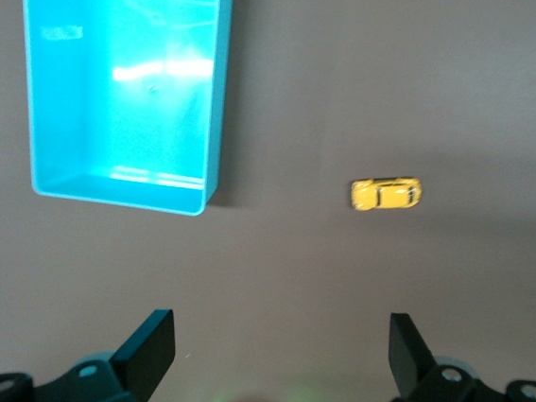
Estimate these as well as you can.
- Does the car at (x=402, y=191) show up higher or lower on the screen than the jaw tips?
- The car at (x=402, y=191) is higher in the photo.
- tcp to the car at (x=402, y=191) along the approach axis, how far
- The gripper's remaining advance to be level with the car at (x=402, y=191) is 0.403 meters.
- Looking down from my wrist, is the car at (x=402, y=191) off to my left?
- Nope
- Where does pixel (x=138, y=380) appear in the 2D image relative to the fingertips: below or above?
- In the 2D image, pixel (x=138, y=380) is below the fingertips.
